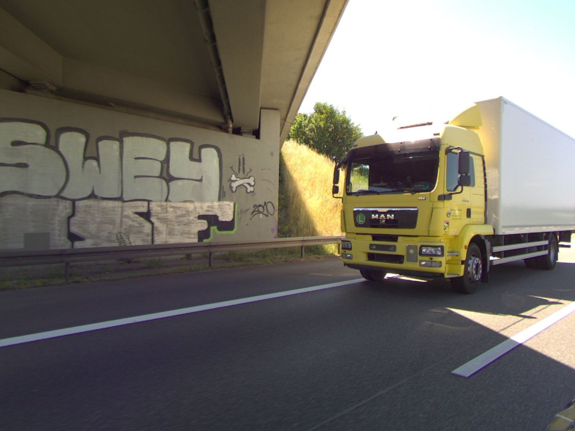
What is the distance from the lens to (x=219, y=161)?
15.5 metres

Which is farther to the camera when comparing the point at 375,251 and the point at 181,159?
the point at 181,159

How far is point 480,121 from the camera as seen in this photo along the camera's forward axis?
9.02 metres

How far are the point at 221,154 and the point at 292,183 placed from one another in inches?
366

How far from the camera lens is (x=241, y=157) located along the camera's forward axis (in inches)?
639

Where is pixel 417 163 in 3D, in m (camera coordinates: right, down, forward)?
(2.86, -1.10, 9.36)

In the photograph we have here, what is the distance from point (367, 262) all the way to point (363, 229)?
0.69 meters

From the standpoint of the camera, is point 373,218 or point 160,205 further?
point 160,205

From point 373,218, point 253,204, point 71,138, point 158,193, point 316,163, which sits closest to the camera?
point 373,218

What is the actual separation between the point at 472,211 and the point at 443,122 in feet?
5.77

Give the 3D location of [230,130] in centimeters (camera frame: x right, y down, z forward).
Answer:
(-231, -328, 1601)

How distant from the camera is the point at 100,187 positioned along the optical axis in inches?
479

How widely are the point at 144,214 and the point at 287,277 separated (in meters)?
6.30

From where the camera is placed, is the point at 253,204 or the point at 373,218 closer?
the point at 373,218

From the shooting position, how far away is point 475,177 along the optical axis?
751 cm

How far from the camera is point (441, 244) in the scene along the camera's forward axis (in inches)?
305

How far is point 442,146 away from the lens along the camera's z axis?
25.5 ft

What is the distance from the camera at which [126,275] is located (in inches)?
374

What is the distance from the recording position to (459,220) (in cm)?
791

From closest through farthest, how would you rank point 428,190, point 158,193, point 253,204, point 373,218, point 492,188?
point 428,190 → point 373,218 → point 492,188 → point 158,193 → point 253,204

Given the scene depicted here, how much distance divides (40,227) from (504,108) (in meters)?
12.1

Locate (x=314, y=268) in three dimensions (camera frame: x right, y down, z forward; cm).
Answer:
(72, 139, 1112)

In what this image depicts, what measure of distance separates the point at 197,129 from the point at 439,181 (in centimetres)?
957
